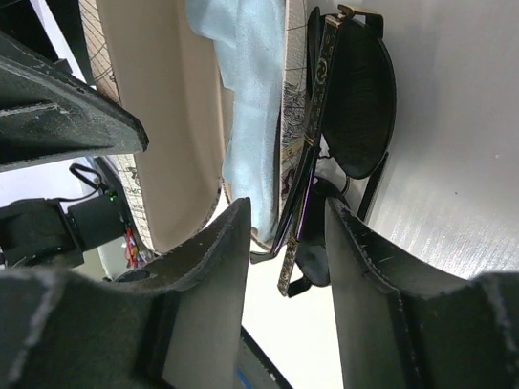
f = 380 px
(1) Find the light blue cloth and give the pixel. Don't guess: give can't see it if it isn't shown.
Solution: (252, 55)
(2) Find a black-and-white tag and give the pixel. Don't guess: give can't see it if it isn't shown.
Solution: can't see it
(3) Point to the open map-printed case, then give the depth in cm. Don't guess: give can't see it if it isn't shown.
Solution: (157, 74), 16 cm
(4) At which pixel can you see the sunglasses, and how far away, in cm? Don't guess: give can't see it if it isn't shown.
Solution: (362, 113), 14 cm
